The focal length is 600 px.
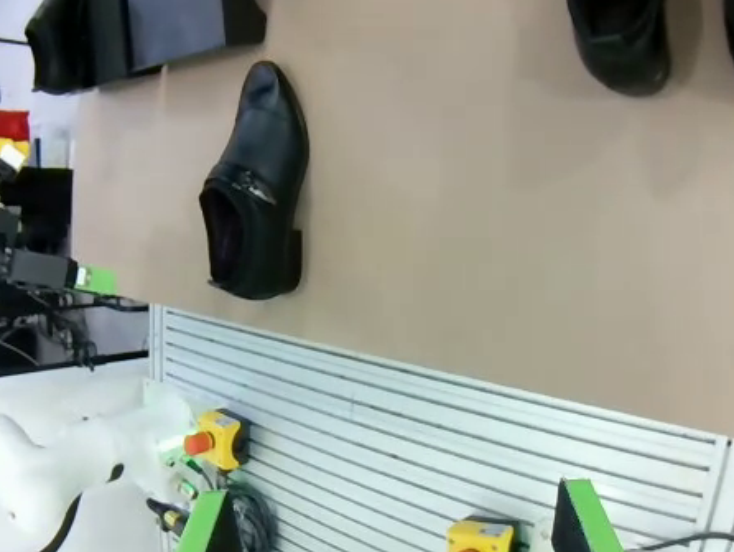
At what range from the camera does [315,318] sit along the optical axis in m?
0.666

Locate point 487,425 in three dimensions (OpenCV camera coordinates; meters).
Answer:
(0.144, 0.177, 0.686)

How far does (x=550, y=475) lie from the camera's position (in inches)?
25.00

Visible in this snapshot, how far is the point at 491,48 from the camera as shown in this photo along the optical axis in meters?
0.519

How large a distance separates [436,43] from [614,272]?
0.277 metres

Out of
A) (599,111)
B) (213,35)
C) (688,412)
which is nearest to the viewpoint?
(688,412)

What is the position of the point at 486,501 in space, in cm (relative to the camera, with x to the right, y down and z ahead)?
(14.7, 27.6, 68.9)

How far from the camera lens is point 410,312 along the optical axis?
23.05 inches

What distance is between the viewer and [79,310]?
114.93 inches

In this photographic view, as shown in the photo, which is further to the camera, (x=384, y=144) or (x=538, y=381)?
(x=384, y=144)

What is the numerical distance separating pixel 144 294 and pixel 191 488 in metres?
0.360

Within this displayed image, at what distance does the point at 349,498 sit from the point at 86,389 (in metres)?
0.772

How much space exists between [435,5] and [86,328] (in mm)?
2842

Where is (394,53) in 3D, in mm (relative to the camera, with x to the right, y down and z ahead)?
(26, -228, 584)

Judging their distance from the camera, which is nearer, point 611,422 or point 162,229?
point 611,422

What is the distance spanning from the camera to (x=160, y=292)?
0.859m

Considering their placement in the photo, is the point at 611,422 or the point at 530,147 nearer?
the point at 530,147

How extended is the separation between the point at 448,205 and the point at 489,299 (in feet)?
0.316

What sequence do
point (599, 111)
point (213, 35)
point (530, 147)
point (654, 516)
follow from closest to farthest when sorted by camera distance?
point (599, 111)
point (530, 147)
point (654, 516)
point (213, 35)

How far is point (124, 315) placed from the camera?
2.569 m

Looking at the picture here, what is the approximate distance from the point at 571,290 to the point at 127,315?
94.97 inches

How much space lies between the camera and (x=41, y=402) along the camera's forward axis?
121.2 centimetres

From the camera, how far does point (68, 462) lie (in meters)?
0.821
